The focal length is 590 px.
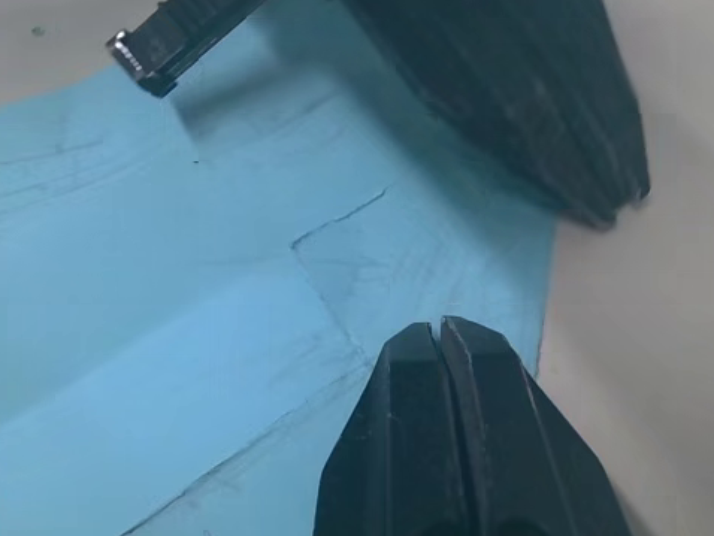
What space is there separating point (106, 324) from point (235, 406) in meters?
0.03

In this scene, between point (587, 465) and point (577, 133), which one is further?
point (577, 133)

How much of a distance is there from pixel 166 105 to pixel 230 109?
0.61 inches

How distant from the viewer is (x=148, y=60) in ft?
0.38

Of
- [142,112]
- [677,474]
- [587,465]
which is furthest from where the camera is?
[142,112]

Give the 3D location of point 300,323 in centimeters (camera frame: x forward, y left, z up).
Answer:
(10.3, 1.0, -1.0)

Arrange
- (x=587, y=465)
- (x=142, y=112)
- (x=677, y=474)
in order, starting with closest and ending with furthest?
(x=587, y=465) < (x=677, y=474) < (x=142, y=112)

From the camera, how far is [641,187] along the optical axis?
101 millimetres

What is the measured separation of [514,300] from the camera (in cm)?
10.4

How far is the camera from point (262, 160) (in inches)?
4.99

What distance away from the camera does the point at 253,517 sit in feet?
0.28

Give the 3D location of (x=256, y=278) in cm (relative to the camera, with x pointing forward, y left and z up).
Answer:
(10.9, 1.8, -0.2)

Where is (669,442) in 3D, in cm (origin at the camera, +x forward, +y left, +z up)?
(8.8, -4.9, -2.7)

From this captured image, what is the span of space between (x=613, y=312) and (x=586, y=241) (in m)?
0.01

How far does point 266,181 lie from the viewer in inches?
4.89

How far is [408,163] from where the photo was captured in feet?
0.40

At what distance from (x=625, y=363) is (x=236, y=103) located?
3.87 inches

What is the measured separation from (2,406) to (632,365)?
107 mm

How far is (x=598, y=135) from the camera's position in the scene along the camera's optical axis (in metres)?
0.10

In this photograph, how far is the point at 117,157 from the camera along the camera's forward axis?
13.2 centimetres

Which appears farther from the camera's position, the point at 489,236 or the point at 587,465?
the point at 489,236

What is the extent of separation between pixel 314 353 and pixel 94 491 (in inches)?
1.57

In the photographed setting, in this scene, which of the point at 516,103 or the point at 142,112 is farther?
the point at 142,112
